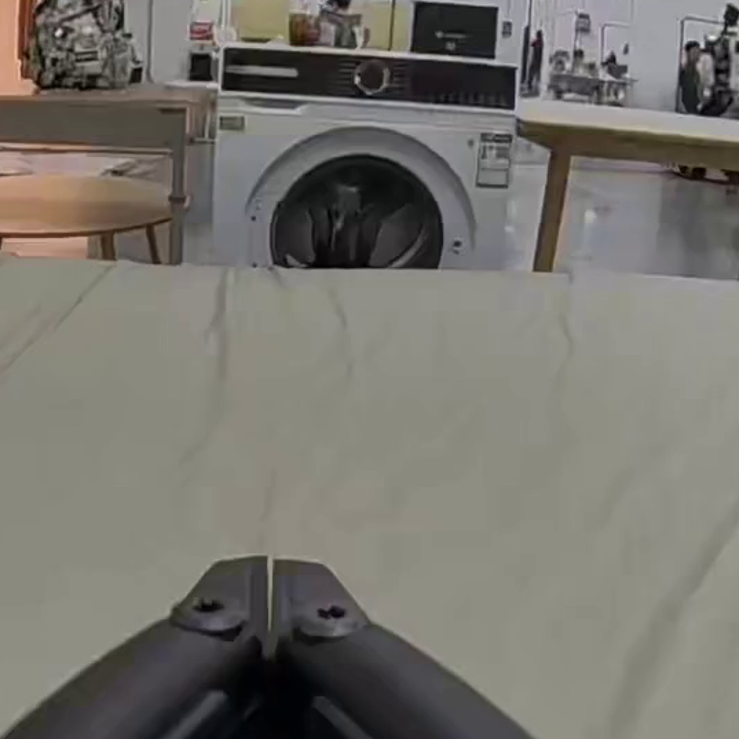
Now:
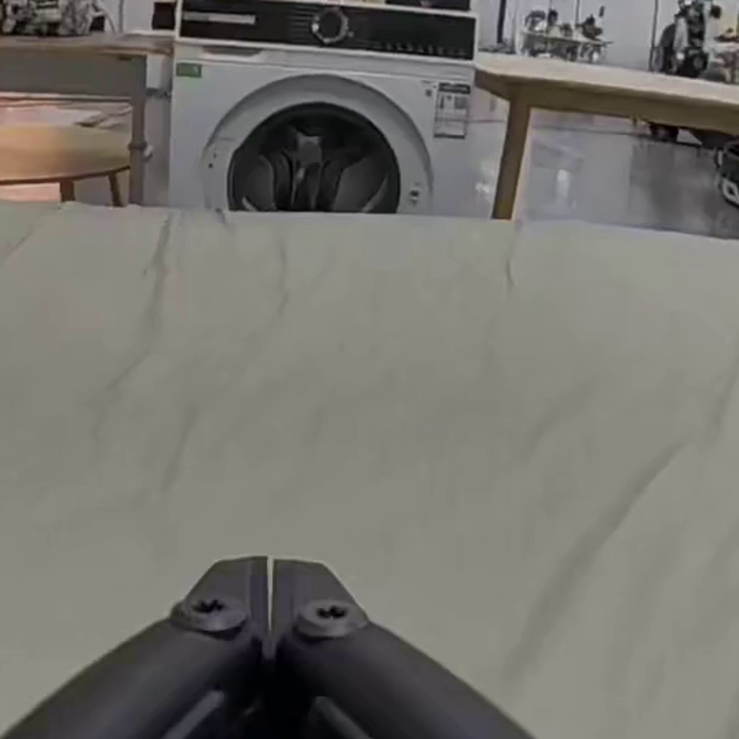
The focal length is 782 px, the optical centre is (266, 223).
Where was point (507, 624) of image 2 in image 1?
[600, 686]
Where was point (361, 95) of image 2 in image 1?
[403, 146]
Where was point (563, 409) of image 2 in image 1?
[634, 467]
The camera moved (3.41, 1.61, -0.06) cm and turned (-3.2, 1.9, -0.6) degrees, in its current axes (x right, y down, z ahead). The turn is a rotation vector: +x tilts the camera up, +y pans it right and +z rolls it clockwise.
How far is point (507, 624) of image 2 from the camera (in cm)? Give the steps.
Match in image 1: (600, 686)
Lens distortion: too large to triangulate
Estimated depth ≈ 33.2 cm
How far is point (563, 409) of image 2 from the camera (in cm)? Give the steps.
Match in image 1: (634, 467)
Lens distortion: too large to triangulate
Estimated depth ≈ 53.0 cm
